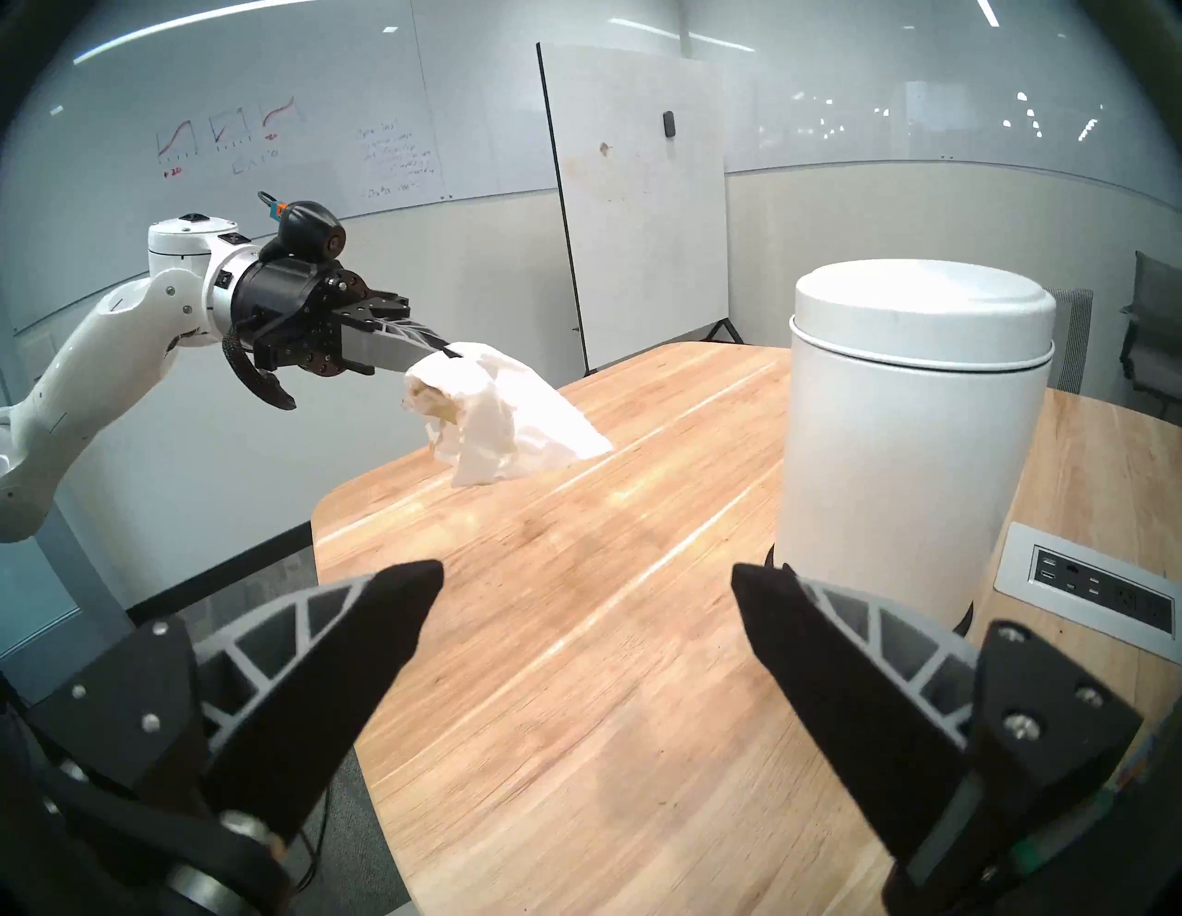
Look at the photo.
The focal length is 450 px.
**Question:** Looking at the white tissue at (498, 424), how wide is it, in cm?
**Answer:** 9.4 cm

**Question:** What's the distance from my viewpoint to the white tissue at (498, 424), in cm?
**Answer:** 28.4 cm

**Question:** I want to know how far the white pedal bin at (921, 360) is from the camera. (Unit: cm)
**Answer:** 21.5 cm

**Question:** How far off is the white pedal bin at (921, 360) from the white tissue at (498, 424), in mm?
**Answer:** 243 mm

